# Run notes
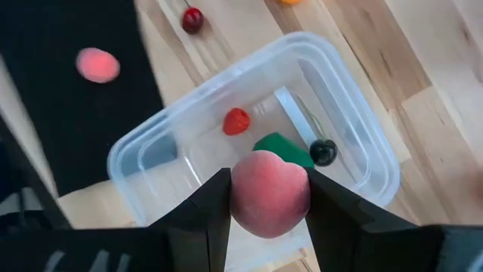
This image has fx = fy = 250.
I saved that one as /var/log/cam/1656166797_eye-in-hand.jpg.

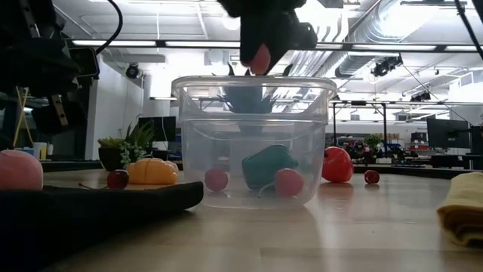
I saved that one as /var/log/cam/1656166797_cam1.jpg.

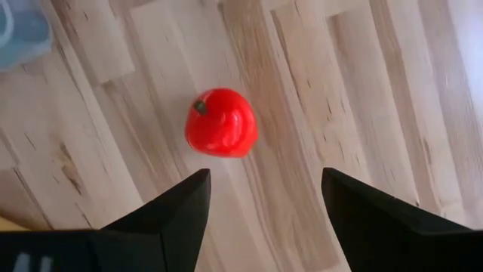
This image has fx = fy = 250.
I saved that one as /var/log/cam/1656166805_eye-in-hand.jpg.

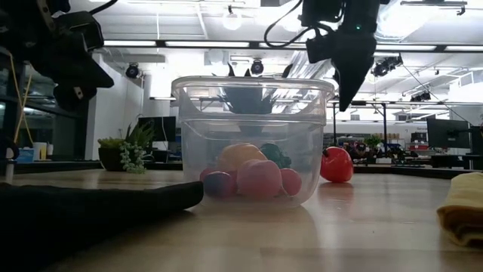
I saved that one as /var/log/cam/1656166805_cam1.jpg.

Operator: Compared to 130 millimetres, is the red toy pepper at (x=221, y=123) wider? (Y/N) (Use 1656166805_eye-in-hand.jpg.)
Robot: N.
